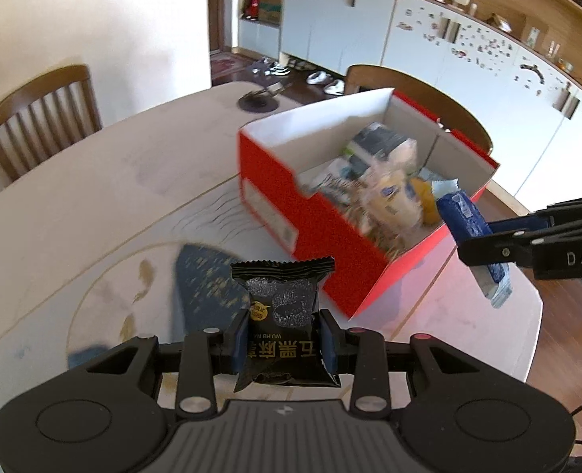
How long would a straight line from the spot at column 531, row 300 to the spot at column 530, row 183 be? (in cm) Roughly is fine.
162cm.

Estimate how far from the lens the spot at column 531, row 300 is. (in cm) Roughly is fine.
33cm.

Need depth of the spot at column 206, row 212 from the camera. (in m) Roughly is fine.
0.36m.

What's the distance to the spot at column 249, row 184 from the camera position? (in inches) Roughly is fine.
13in.

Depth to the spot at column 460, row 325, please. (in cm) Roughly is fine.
30cm.

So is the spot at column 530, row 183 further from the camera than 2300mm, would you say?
No.

